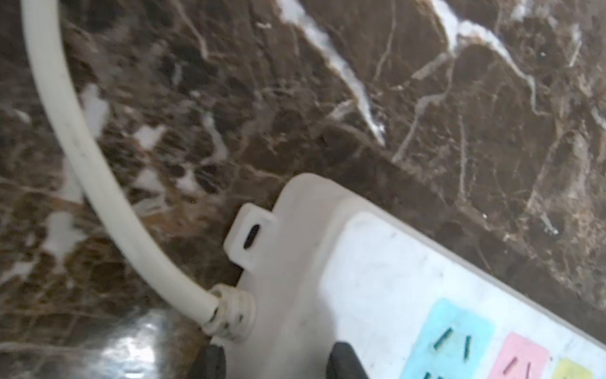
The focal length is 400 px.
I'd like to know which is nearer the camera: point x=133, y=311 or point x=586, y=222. That would be point x=133, y=311.
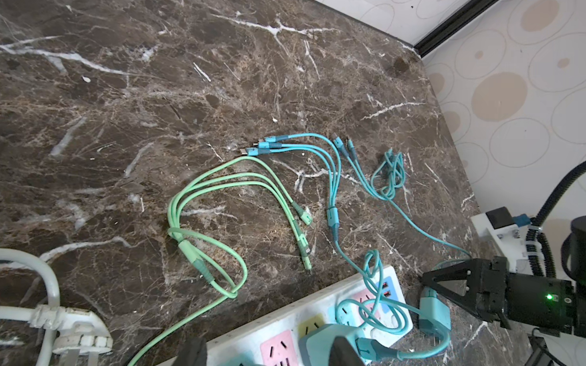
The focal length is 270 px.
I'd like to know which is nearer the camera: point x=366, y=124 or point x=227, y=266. That would be point x=227, y=266.
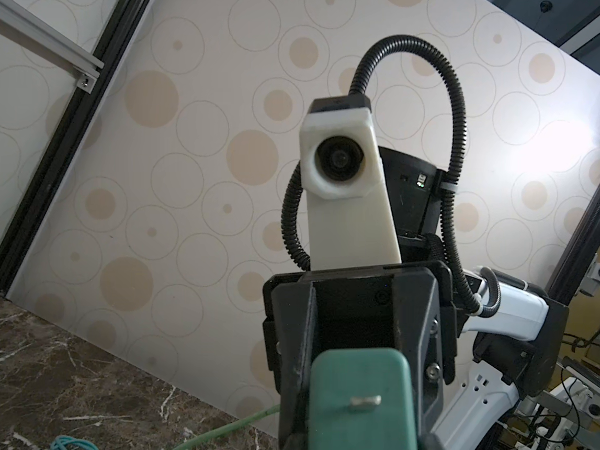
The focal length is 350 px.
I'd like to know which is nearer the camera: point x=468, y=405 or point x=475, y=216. That would be point x=468, y=405.
